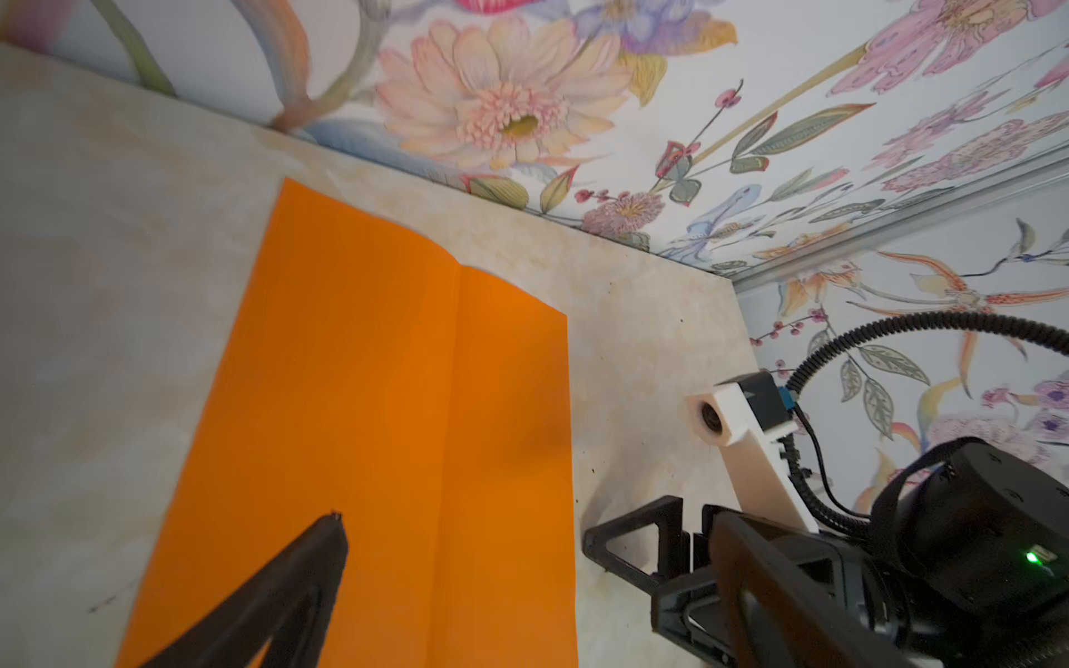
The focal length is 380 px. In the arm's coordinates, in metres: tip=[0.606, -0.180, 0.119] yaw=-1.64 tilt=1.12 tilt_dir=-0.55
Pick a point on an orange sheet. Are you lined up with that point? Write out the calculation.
Orange sheet: pixel (387, 409)
Where the gripper would land if lowered vertically: (364, 531)
Gap right in the picture ≈ 0.002 m
Gap up in the picture ≈ 0.050 m
Picture right, in the arm's axes = (cos(yaw), sin(yaw)) = (cos(-1.64), sin(-1.64)) = (-0.069, -0.998)
Picture up, in the arm's axes = (-sin(yaw), cos(yaw)) = (0.998, -0.069)
Move = gap right × picture right + gap up × picture up = 0.002 × (-0.069, -0.998) + 0.050 × (0.998, -0.069) = (0.050, -0.005) m
Goal = tip + move = (0.606, -0.180) + (0.050, -0.005) = (0.656, -0.185) m
Length of the move = √(0.050² + (-0.005)²) = 0.050 m
Lined up (within 0.02 m)? 0.050 ≥ 0.02, so no
